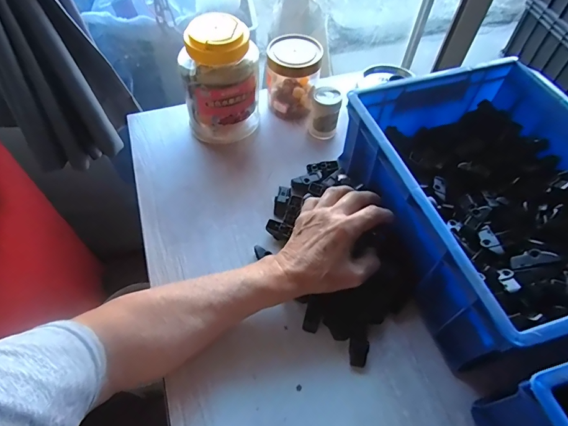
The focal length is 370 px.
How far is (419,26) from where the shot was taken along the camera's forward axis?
848 mm

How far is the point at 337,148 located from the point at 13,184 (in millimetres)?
809

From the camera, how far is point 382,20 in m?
2.219

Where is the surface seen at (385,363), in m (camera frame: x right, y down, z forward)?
(0.113, 0.168, 0.418)

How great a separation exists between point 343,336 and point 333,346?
0.017 meters

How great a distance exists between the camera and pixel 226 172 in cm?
56.3

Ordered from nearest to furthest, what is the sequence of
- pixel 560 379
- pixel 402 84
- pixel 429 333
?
pixel 560 379
pixel 429 333
pixel 402 84

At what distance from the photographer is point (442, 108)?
0.551m

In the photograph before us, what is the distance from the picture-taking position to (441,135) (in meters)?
0.556

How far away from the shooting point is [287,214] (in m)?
0.507

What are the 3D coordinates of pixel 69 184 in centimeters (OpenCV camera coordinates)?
(-58.9, -7.7, 97.7)

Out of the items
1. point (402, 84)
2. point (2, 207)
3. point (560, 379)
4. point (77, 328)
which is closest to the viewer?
point (560, 379)

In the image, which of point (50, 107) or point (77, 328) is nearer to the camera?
point (77, 328)

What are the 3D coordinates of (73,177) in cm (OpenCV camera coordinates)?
(-57.3, -9.7, 97.1)

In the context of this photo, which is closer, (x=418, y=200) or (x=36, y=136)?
(x=418, y=200)

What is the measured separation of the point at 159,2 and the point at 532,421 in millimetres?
1034

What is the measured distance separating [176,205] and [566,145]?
1.714ft

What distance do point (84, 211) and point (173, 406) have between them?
0.846 meters

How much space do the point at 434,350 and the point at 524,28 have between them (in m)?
2.036

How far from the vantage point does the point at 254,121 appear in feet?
2.004

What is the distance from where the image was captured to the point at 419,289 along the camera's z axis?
42.8 centimetres

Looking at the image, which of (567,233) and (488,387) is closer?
(488,387)

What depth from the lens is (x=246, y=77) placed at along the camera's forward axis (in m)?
0.519
